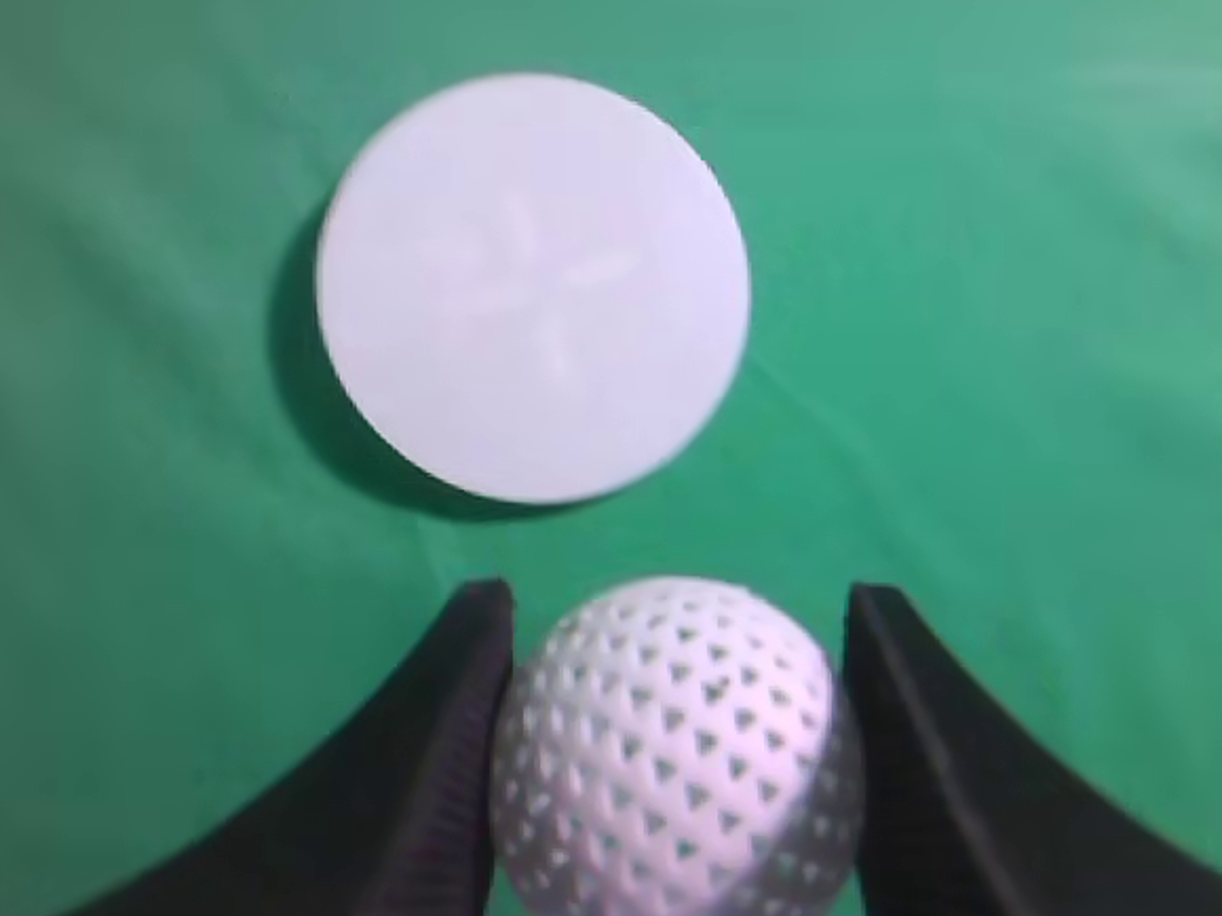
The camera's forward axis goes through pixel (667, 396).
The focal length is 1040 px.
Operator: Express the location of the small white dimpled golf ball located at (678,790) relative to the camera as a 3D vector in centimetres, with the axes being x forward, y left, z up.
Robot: (9.3, -0.1, -3.5)
